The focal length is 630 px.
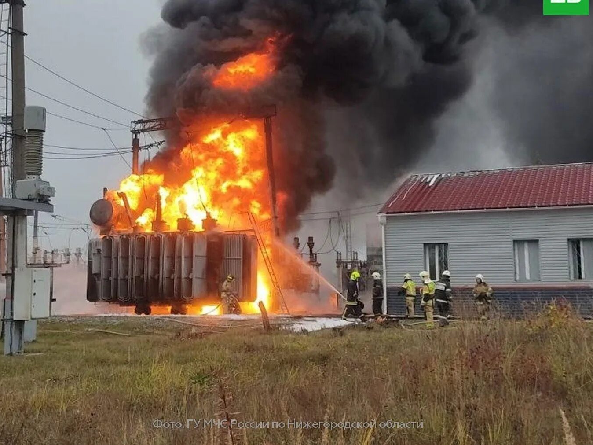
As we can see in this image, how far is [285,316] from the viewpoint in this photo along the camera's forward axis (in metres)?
21.0

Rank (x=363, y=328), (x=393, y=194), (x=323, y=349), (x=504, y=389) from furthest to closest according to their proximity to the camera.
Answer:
(x=393, y=194), (x=363, y=328), (x=323, y=349), (x=504, y=389)

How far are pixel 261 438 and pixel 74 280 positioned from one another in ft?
145

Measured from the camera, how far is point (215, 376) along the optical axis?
693 centimetres

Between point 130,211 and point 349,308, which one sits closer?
point 349,308

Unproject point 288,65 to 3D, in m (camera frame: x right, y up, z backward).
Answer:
(-0.42, 8.07, -32.15)

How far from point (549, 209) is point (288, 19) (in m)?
17.7

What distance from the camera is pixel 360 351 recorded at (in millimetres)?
10524

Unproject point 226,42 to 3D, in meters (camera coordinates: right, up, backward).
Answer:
(-3.65, 9.35, -32.48)

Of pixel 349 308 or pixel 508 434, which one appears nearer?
pixel 508 434

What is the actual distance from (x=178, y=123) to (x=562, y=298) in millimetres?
22424

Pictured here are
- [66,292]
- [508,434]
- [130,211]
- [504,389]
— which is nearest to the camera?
[508,434]

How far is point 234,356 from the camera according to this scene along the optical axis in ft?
33.0

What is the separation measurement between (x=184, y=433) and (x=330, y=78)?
29.9 meters

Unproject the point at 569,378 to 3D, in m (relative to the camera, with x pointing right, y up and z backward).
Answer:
(3.04, -1.74, -7.00)

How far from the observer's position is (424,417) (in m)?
5.29

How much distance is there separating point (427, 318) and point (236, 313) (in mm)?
9701

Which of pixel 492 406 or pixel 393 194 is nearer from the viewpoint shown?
pixel 492 406

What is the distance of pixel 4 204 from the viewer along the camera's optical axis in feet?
39.1

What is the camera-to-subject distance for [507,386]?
6599 millimetres

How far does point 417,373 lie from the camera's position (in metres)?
7.32

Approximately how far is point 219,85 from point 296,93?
4.08 meters

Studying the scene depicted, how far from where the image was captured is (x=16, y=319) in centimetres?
1197
